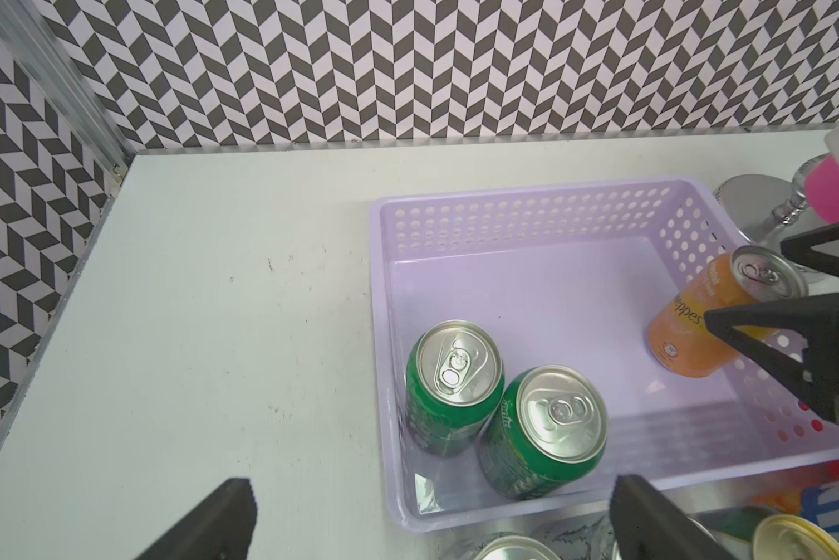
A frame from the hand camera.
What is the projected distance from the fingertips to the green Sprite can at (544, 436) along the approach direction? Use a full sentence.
In the pointing direction, the distance still to close between the jaws and the green Sprite can at (544, 436) is 9.0 cm.

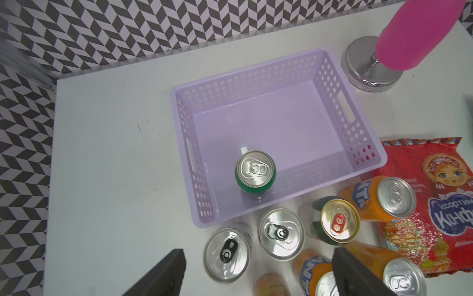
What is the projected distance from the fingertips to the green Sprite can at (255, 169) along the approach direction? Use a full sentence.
In the pointing direction, the distance still to close between the jaws and the green Sprite can at (255, 169) is 15.1 cm.

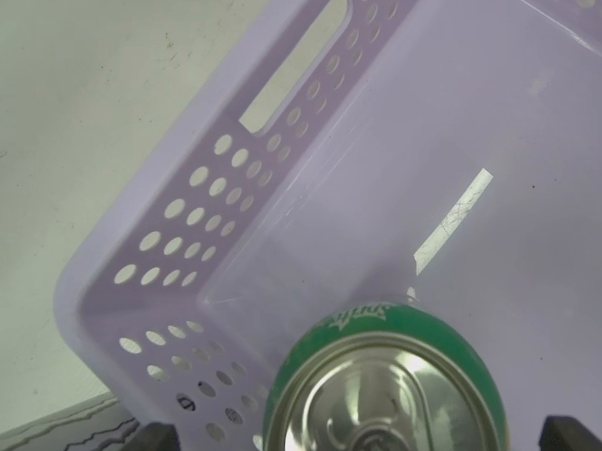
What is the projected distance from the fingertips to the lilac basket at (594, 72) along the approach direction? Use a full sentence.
In the pointing direction, the distance still to close between the jaws and the lilac basket at (594, 72) is 15.0 cm.

